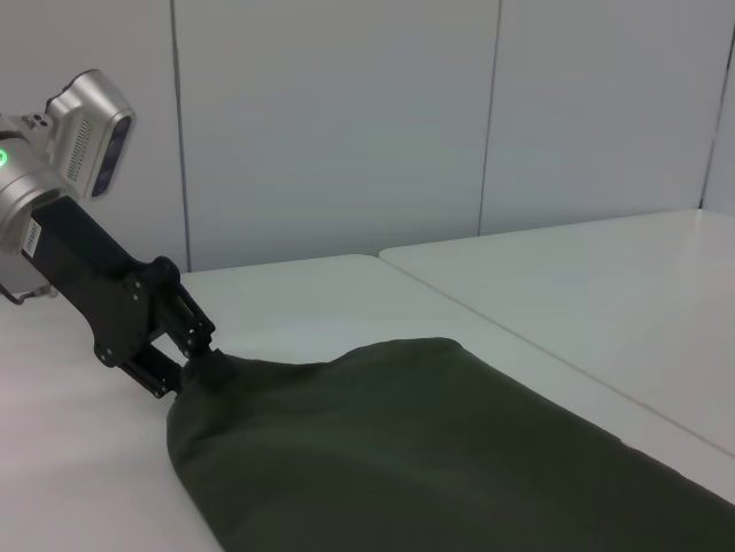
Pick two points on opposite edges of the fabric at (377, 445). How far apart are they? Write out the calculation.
Real size ≈ 28.6 cm
Edge pixels: (169, 445), (624, 445)
Size in pixels = 624 - 169 = 455 px
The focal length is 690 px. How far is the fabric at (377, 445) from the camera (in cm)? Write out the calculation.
Distance from the camera = focal length × real size / size in pixels = 690 × 28.6 / 455 = 43.4 cm
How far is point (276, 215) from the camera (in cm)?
81.8
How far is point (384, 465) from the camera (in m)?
0.42
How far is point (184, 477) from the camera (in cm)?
39.9
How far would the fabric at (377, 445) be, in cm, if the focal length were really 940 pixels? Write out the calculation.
Distance from the camera = focal length × real size / size in pixels = 940 × 28.6 / 455 = 59.1 cm
